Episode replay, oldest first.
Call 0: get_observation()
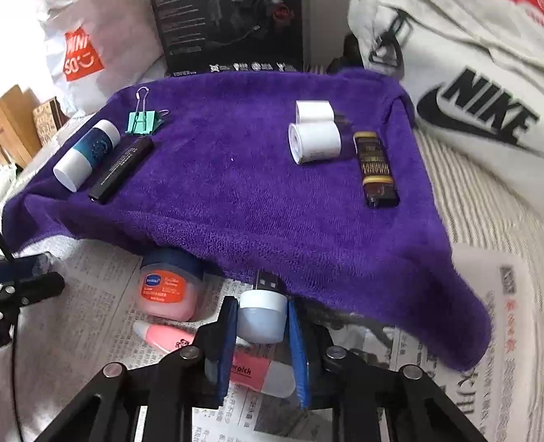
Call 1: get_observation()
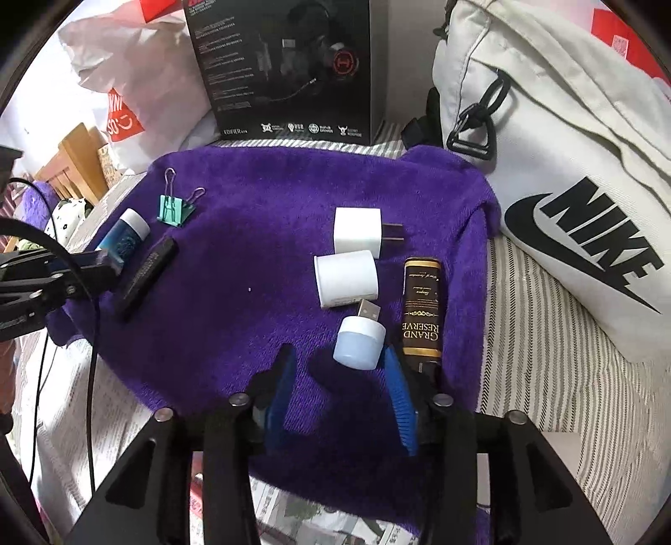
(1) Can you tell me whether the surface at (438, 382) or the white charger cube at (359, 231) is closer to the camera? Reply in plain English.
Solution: It's the surface at (438, 382).
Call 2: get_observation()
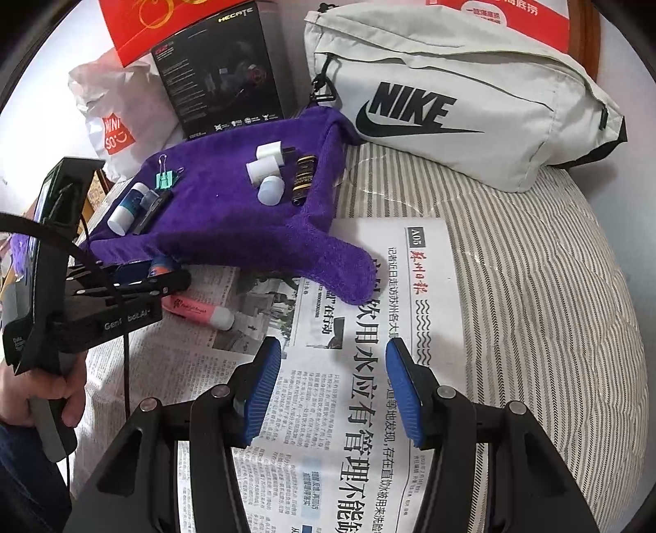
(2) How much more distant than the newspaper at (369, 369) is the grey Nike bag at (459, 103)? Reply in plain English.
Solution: That's about 2.4 cm.
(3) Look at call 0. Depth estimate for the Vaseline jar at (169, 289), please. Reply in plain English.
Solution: The Vaseline jar at (169, 289) sits about 11.5 cm away.
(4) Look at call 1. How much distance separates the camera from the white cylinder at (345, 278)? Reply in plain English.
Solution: Roughly 13.2 cm.
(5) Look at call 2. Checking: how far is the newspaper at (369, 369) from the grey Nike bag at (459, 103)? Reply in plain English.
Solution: About 24.1 cm apart.
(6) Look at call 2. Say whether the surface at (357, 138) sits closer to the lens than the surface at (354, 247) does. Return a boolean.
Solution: false
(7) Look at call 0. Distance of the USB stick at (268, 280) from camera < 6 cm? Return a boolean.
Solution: false
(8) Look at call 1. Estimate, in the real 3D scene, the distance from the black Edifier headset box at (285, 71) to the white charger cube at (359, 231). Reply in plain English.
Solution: Somewhere around 20.6 cm.
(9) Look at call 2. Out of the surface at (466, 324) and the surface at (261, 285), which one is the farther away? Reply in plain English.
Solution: That's the surface at (261, 285).
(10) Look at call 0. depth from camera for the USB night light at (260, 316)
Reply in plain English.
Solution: 10.4 cm.
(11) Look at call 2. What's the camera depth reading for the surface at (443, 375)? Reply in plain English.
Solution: About 13.6 cm from the camera.
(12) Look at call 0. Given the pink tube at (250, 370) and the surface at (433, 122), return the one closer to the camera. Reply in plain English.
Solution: That's the pink tube at (250, 370).
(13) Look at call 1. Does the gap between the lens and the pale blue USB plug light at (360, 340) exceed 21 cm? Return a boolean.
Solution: false
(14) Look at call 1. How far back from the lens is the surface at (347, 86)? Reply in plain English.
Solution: Approximately 19.8 cm.
